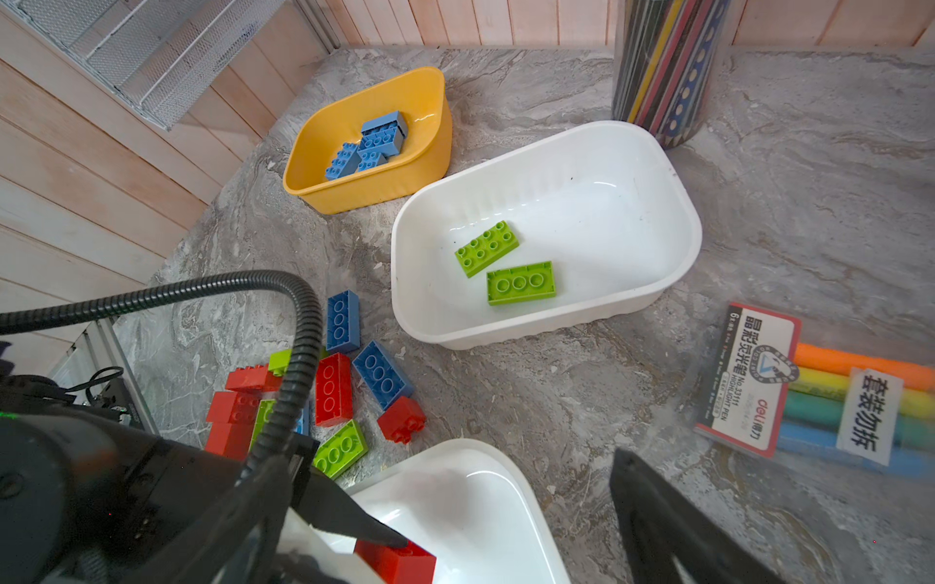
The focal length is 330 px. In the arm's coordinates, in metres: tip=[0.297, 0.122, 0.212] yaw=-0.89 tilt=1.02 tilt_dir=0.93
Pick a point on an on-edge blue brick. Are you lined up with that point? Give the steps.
On-edge blue brick: pixel (387, 382)
Where the gripper would land if lowered straight down: (522, 475)
Error right in the image ≈ -0.130 m
Error up in the image ≈ 0.078 m
Image right, in the arm's axes = (cos(yaw), sin(yaw)) = (cos(-0.89), sin(-0.89)) = (0.629, -0.777)
Image up, in the arm's axes = (-sin(yaw), cos(yaw)) = (0.777, 0.629)
Move = error right × image right + error up × image up = -0.130 × (0.629, -0.777) + 0.078 × (0.777, 0.629) = (-0.021, 0.150) m
Goal = tip + move = (0.297, 0.122) + (-0.021, 0.150) = (0.276, 0.272) m
Distance to move = √((-0.021)² + 0.150²) = 0.151 m
Lined up (within 0.02 m)? 0.151 ≥ 0.02, so no
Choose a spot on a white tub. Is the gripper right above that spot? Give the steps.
White tub: pixel (589, 195)
Where the gripper would land if lowered straight down: (522, 475)
Error right in the image ≈ 0.088 m
Error up in the image ≈ 0.236 m
Image right, in the arm's axes = (cos(yaw), sin(yaw)) = (cos(-0.89), sin(-0.89)) = (0.629, -0.777)
Image up, in the arm's axes = (-sin(yaw), cos(yaw)) = (0.777, 0.629)
Move = error right × image right + error up × image up = 0.088 × (0.629, -0.777) + 0.236 × (0.777, 0.629) = (0.239, 0.080) m
Goal = tip + move = (0.297, 0.122) + (0.239, 0.080) = (0.536, 0.202) m
Distance to move = √(0.239² + 0.080²) = 0.252 m
Lined up (within 0.02 m)? 0.252 ≥ 0.02, so no
